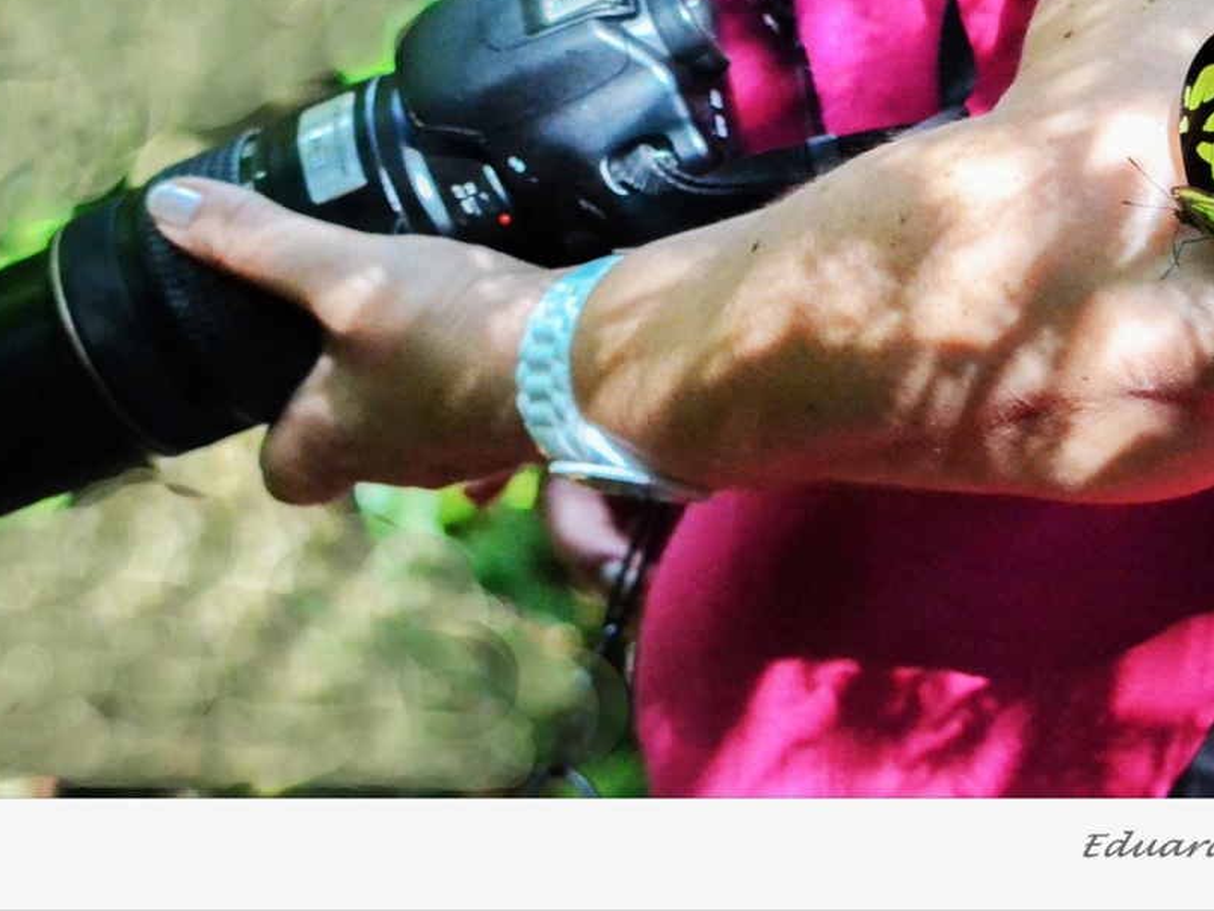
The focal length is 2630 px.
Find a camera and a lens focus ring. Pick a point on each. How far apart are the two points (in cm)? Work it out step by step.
Camera: at (415, 144), depth ≈ 79.0 cm
Lens focus ring: at (228, 311), depth ≈ 79.4 cm
Gap in the image plane ≈ 7.6 cm
Depth gap = 79.4 − 79.0 = 0.4 cm
Total distance = √(gap in the image plane² + depth gap²) = √(7.6² + 0.4²) = 7.6 cm
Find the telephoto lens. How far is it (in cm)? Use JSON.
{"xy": [83, 361], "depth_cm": 79.3}
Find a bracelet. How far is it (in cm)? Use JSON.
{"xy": [563, 410], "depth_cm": 72.4}
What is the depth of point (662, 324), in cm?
69.4
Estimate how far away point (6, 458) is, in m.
0.81
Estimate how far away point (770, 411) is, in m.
0.67
